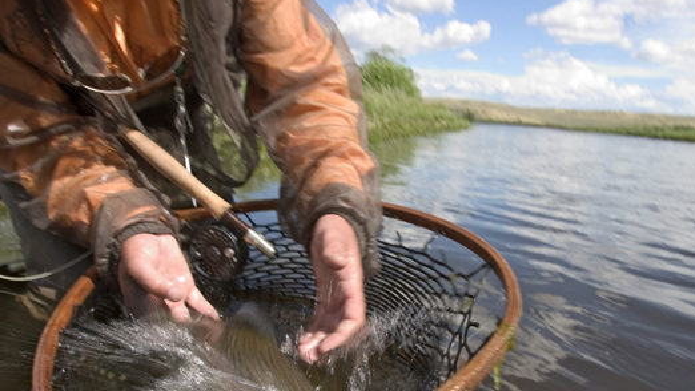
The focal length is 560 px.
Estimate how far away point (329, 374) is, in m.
0.636
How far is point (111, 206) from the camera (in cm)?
62.4
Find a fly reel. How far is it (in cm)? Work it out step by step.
Pixel: (217, 252)
Endpoints: (191, 238), (242, 266)
Size in pixels = sqrt((242 - 191)^2 + (266 - 238)^2) = 58 px
Real size: about 8.5 cm
Distance = focal length * real size / size in pixels = 560 * 8.5 / 58 = 82.1 cm
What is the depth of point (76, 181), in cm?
64.4
